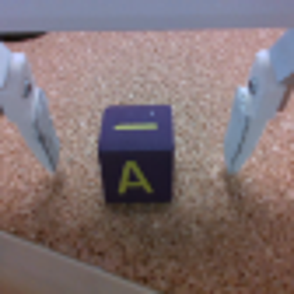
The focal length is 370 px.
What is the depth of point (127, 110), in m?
0.182
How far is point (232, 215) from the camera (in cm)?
17.6
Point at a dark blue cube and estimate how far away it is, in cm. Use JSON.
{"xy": [138, 152], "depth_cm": 16.2}
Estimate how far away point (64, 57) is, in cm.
29.9
